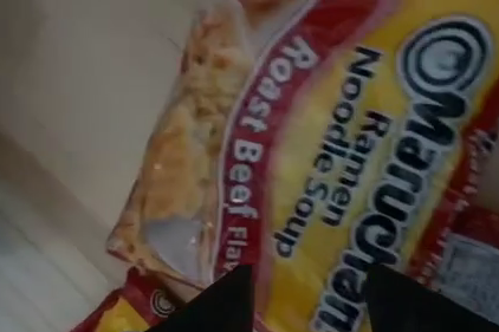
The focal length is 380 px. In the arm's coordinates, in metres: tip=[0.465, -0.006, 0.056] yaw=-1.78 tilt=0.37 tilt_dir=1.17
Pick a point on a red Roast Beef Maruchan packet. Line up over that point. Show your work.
Red Roast Beef Maruchan packet: pixel (341, 177)
Going straight down, the gripper lands at: (329, 266)
Error right in the image ≈ 0.000 m
Error up in the image ≈ 0.027 m
Image right, in the arm's axes = (cos(yaw), sin(yaw)) = (cos(-1.78), sin(-1.78)) = (-0.208, -0.978)
Image up, in the arm's axes = (-sin(yaw), cos(yaw)) = (0.978, -0.208)
Move = error right × image right + error up × image up = 0.000 × (-0.208, -0.978) + 0.027 × (0.978, -0.208) = (0.026, -0.006) m
New position = tip + move = (0.465, -0.006) + (0.026, -0.006) = (0.491, -0.012) m
Length of the move = √(0.026² + (-0.006)²) = 0.027 m
Lined up to begin with (within 0.02 m)? 0.027 ≥ 0.02, so no
